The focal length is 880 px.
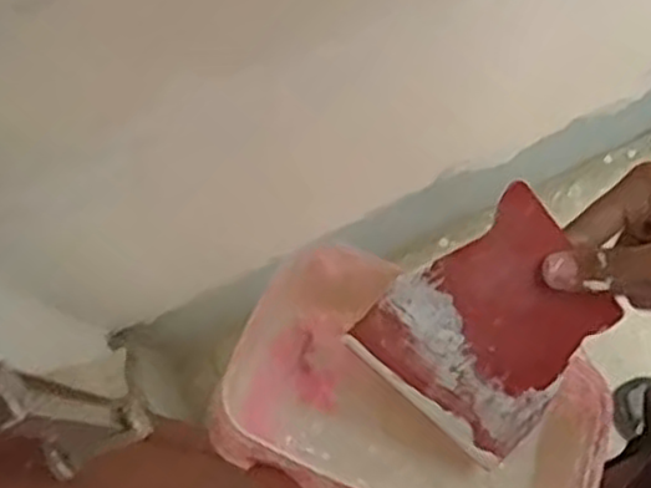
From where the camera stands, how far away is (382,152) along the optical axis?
120.8cm

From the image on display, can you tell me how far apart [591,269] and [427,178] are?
2.875 feet

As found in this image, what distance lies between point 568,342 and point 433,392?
0.073m

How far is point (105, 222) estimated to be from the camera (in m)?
1.083

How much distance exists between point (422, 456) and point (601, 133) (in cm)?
125.6

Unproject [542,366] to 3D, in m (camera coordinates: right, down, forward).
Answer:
(0.108, 0.061, 0.429)

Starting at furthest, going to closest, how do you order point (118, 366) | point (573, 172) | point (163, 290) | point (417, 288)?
point (573, 172) → point (163, 290) → point (118, 366) → point (417, 288)

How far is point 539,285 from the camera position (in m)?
0.402

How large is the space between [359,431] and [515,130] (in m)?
0.884

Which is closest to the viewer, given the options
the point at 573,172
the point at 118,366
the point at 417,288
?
the point at 417,288

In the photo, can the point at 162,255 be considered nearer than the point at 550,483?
No

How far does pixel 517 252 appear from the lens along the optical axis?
39.3 centimetres

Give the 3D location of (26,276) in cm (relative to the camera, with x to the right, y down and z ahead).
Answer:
(-35.8, 4.0, 108.4)

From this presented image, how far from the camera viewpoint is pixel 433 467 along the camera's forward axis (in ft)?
1.529

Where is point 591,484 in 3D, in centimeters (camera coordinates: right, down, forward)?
(12.7, 11.5, 41.0)

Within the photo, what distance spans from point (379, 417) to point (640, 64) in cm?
93.4

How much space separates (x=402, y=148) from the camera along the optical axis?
1.219 m

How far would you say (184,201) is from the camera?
112.0 centimetres

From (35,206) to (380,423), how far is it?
63.1 cm

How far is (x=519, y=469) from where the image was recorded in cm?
46.5

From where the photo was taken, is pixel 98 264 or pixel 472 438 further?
pixel 98 264

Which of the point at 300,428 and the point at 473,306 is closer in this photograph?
the point at 473,306

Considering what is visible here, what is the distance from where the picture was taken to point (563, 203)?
1.561 metres
